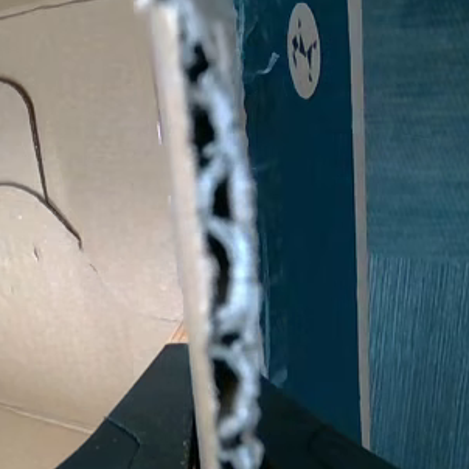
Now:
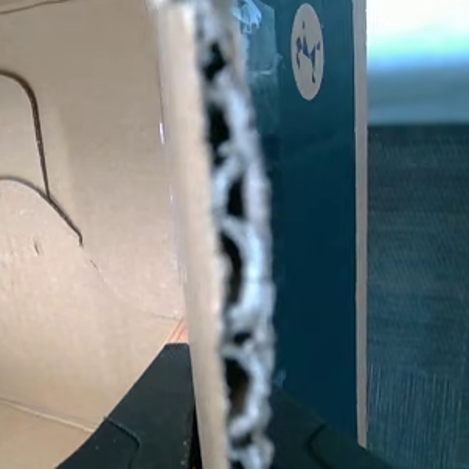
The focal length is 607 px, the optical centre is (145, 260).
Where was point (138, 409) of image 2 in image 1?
on the gripper
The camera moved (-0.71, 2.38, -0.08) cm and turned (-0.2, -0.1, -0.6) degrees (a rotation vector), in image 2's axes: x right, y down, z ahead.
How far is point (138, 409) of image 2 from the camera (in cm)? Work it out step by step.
Same point in image 1: it moves with the camera, so can't triangulate
Estimated depth ≈ 7.8 cm
